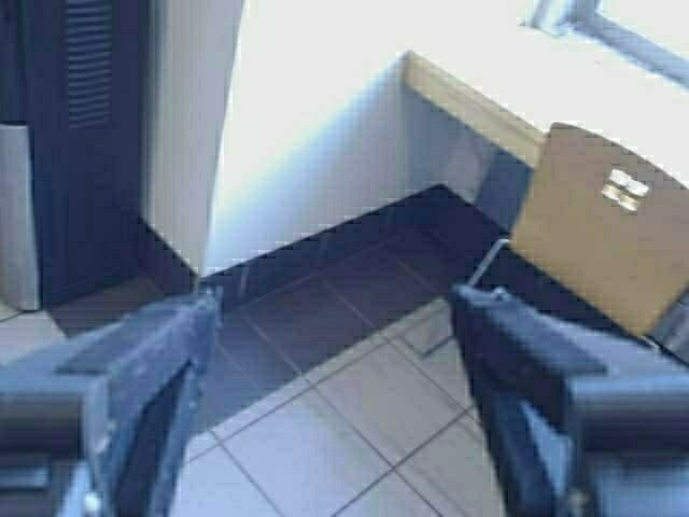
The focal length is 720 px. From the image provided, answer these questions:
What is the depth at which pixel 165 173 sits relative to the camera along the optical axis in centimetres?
156.9

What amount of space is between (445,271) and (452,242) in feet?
0.426

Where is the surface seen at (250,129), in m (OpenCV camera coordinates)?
(-0.188, -0.298, 1.423)

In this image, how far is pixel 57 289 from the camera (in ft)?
5.340

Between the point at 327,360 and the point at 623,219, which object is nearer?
the point at 623,219

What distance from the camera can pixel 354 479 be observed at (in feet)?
4.970

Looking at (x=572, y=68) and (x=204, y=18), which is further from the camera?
(x=572, y=68)

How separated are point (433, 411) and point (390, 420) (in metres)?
0.118

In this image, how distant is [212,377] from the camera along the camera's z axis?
159.3 cm

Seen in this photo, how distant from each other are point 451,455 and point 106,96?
106.1 centimetres

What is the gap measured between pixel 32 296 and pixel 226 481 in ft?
1.983

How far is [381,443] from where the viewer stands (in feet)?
5.256

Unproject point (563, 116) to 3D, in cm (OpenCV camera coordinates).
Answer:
(46.6, -34.8, 152.7)

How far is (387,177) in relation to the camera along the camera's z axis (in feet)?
6.249

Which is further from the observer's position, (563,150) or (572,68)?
(572,68)

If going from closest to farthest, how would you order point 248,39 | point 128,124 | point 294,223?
point 248,39 < point 128,124 < point 294,223

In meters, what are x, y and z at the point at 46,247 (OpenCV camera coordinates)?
(-0.638, -0.070, 1.532)

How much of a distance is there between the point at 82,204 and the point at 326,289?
67.4 cm

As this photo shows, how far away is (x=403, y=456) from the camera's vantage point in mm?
1591

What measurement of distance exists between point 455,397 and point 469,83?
74.5 centimetres

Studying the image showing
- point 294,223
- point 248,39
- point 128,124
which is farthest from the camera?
point 294,223

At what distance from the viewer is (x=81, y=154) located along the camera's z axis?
57.04 inches

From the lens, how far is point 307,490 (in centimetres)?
147.1
